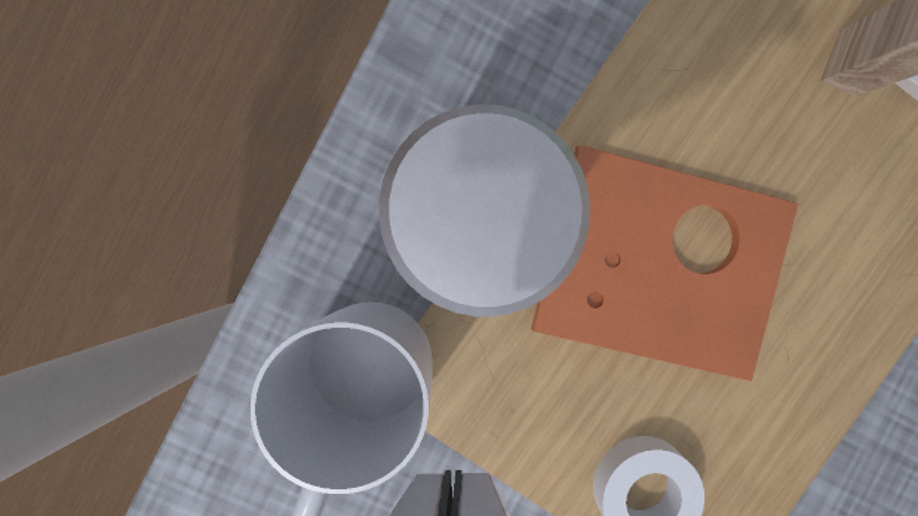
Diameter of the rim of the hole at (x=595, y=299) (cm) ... 1.0
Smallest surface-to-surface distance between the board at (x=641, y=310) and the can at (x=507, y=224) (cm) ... 0.9
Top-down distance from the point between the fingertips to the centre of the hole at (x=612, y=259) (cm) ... 9.8
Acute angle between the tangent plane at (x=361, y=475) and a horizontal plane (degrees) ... 90
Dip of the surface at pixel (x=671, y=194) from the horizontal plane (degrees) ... 0
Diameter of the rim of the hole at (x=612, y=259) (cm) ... 0.9
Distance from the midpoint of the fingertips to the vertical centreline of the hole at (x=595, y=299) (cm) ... 8.1
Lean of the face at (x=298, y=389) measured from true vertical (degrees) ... 2
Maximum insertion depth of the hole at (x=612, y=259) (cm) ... 0.3
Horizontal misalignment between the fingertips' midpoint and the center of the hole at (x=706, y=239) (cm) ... 15.2
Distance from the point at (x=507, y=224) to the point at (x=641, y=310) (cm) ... 14.2
